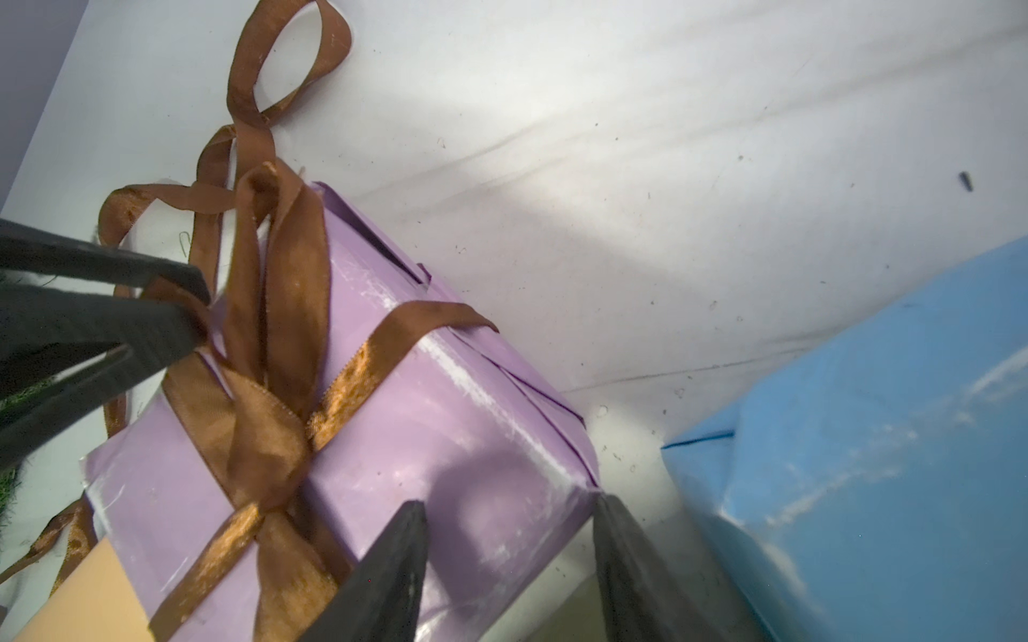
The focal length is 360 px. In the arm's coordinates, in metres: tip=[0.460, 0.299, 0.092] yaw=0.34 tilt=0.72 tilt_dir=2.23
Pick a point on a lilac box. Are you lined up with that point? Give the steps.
Lilac box: at (466, 435)
Where the gripper would land if it went straight down: (510, 519)
Offset right in the image ≈ -0.011 m
Offset up in the image ≈ 0.020 m
Image right, in the arm's axes = (cos(yaw), sin(yaw)) = (cos(0.34), sin(0.34)) = (0.943, 0.333)
Image up, in the arm's axes = (-sin(yaw), cos(yaw)) = (-0.333, 0.943)
Move = offset right · image right + offset up · image up = -0.011 · (0.943, 0.333) + 0.020 · (-0.333, 0.943) = (-0.017, 0.015) m
Target = tip + move = (0.460, 0.299) + (-0.017, 0.015) = (0.443, 0.314) m
Length of the move = √((-0.017)² + 0.015²) = 0.023 m
Lined up (within 0.02 m)? 0.023 ≥ 0.02, so no
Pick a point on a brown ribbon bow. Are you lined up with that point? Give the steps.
Brown ribbon bow: at (258, 431)
Where the gripper would land if it went straight down: (510, 519)
Offset right in the image ≈ -0.071 m
Offset up in the image ≈ 0.019 m
Image right, in the arm's axes = (cos(yaw), sin(yaw)) = (cos(0.34), sin(0.34)) = (0.943, 0.333)
Image up, in the arm's axes = (-sin(yaw), cos(yaw)) = (-0.333, 0.943)
Move = offset right · image right + offset up · image up = -0.071 · (0.943, 0.333) + 0.019 · (-0.333, 0.943) = (-0.073, -0.006) m
Target = tip + move = (0.460, 0.299) + (-0.073, -0.006) = (0.387, 0.293) m
Length of the move = √((-0.073)² + (-0.006)²) = 0.073 m
Lined up (within 0.02 m)? 0.073 ≥ 0.02, so no
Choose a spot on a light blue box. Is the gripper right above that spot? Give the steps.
Light blue box: at (851, 482)
Where the gripper would land if it went straight down: (510, 519)
Offset right in the image ≈ 0.074 m
Offset up in the image ≈ 0.013 m
Image right, in the arm's axes = (cos(yaw), sin(yaw)) = (cos(0.34), sin(0.34)) = (0.943, 0.333)
Image up, in the arm's axes = (-sin(yaw), cos(yaw)) = (-0.333, 0.943)
Move = offset right · image right + offset up · image up = 0.074 · (0.943, 0.333) + 0.013 · (-0.333, 0.943) = (0.065, 0.037) m
Target = tip + move = (0.460, 0.299) + (0.065, 0.037) = (0.525, 0.336) m
Length of the move = √(0.065² + 0.037²) = 0.075 m
Lined up (within 0.02 m)? 0.075 ≥ 0.02, so no
